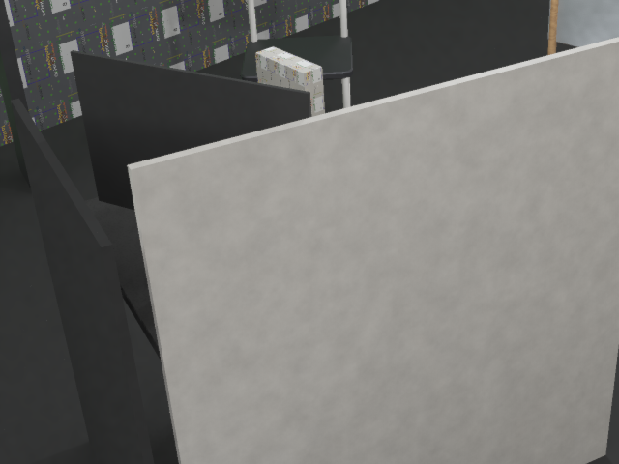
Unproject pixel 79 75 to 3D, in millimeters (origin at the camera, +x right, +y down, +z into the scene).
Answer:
(-478, -325, 2110)

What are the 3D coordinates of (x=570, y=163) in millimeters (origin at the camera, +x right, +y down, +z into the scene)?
(555, -145, 2157)

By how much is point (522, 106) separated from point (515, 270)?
39.1 cm

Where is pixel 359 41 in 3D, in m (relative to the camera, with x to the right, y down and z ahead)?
(0.270, -1.035, 5.488)

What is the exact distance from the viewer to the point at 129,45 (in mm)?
4915

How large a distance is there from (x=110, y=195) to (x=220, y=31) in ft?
10.458

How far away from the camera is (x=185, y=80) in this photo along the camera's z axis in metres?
1.965

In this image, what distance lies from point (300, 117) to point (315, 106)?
23.06 inches

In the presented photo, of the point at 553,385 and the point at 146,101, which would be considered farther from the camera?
the point at 553,385

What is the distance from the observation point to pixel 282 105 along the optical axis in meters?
1.870

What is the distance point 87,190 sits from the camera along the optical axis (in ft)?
13.731

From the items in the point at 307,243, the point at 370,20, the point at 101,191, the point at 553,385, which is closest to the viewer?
the point at 307,243

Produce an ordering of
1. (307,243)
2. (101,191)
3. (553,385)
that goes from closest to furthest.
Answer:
(307,243)
(101,191)
(553,385)

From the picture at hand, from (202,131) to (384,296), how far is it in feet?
1.641

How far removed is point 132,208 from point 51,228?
0.216 metres

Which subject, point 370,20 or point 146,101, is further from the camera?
point 370,20

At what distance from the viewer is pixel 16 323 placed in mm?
3397

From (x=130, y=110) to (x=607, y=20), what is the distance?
1.896 m

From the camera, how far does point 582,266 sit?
7.617 ft

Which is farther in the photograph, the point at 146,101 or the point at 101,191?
the point at 101,191

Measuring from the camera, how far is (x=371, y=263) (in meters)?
2.033

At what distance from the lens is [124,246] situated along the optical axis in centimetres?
232.0

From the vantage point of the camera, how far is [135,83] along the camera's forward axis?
203.7cm
